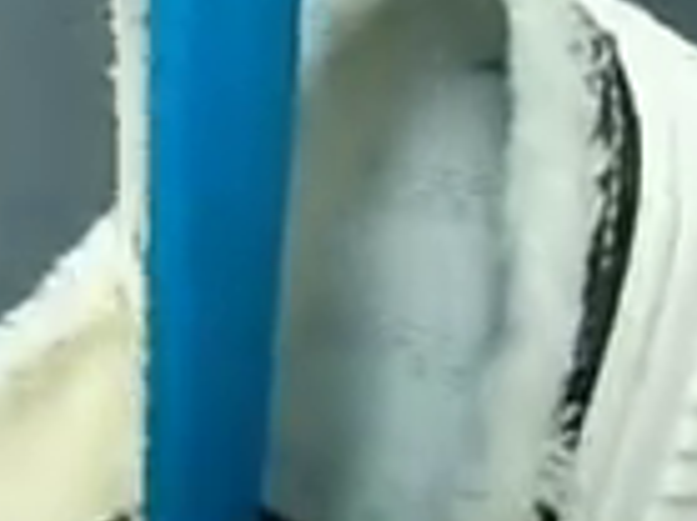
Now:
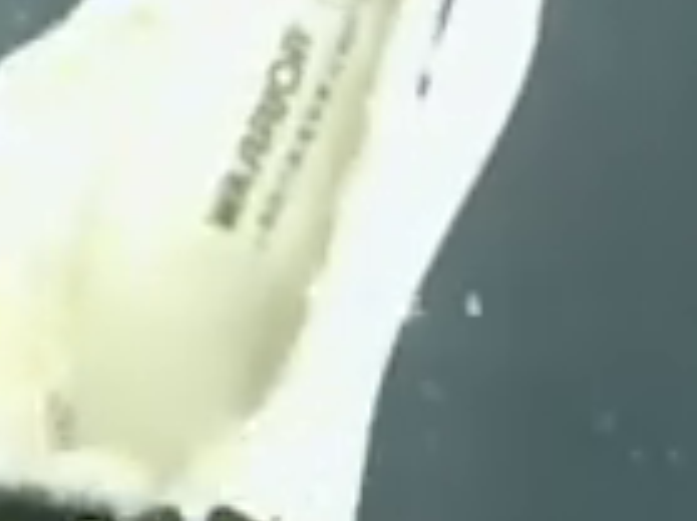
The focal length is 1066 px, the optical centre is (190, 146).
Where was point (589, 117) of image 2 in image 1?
out of view
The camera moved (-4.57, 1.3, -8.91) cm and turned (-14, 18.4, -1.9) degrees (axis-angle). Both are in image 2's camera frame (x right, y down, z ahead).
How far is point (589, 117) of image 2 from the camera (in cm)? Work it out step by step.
Same point in image 1: out of view, so can't triangulate
Depth ≈ 23.1 cm
